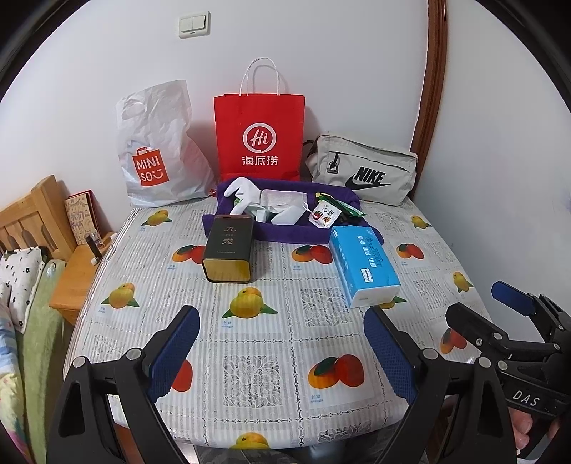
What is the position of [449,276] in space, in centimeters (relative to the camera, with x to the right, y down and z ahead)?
(40.5, 6.9, 41.2)

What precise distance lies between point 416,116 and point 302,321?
0.83 m

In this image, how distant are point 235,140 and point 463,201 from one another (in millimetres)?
739

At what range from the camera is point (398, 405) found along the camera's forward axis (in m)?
0.22

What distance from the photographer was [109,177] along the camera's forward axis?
1.903ft

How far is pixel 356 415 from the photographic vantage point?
0.22 meters

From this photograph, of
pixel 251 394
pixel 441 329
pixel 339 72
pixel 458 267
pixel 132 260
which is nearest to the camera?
pixel 251 394

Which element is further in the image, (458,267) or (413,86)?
(413,86)

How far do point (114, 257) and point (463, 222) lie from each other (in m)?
1.01

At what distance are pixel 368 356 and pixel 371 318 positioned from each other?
0.24 m

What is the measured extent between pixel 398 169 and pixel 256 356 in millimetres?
619

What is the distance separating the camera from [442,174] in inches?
23.90

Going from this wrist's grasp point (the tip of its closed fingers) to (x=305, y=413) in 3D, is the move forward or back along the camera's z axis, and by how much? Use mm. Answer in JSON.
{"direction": "forward", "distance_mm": 95}

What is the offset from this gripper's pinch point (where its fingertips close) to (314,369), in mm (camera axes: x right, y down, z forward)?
(46, 137, 144)

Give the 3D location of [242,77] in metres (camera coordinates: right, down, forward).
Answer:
(-0.113, -0.489, 0.484)

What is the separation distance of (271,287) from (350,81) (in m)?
0.66

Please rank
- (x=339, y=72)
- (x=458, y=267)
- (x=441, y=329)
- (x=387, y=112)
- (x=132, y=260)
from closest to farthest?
(x=441, y=329) < (x=132, y=260) < (x=458, y=267) < (x=339, y=72) < (x=387, y=112)

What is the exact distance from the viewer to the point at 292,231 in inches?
17.56

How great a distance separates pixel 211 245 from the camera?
357 mm

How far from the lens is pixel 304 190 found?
1.970 feet

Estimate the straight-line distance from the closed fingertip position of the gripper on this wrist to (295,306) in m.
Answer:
0.23

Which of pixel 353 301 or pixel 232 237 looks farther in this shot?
pixel 232 237

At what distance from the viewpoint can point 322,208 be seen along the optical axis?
1.652 feet

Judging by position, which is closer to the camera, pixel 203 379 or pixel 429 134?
pixel 203 379

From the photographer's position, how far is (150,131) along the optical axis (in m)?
0.38

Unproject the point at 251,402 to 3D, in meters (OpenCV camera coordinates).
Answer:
(-0.040, 0.201, 0.234)

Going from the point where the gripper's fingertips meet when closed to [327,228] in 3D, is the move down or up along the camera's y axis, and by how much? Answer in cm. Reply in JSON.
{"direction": "up", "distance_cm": 7.5}
